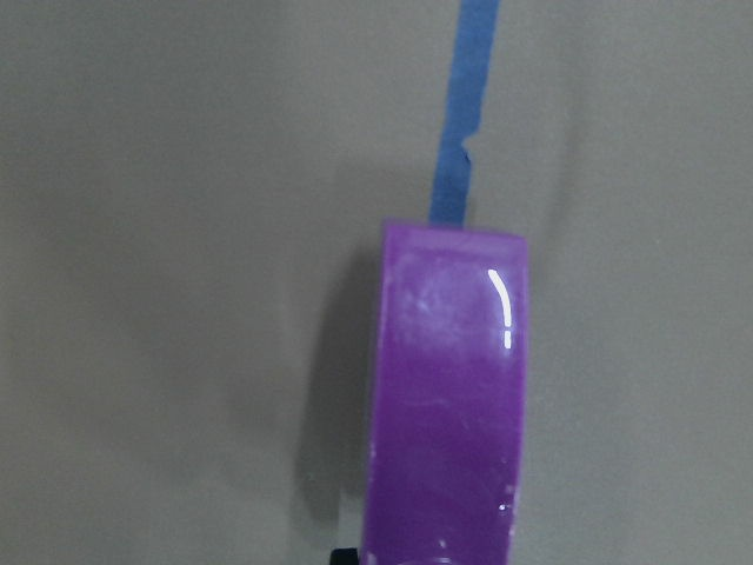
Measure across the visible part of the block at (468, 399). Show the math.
True size ≈ 3.2 cm
Edges: (374, 393), (524, 404)
Size in the image = √((524 − 374)² + (404 − 393)²) = 150 px
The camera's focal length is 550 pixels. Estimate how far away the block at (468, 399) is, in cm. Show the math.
Depth = focal length × true size ÷ size in the image = 550 × 3.2 ÷ 150 = 11.7 cm
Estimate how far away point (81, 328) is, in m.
0.15
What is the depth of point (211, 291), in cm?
15.0
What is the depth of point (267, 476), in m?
0.16
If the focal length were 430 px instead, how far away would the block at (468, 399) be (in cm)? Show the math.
Depth = focal length × true size ÷ size in the image = 430 × 3.2 ÷ 150 = 9.2 cm
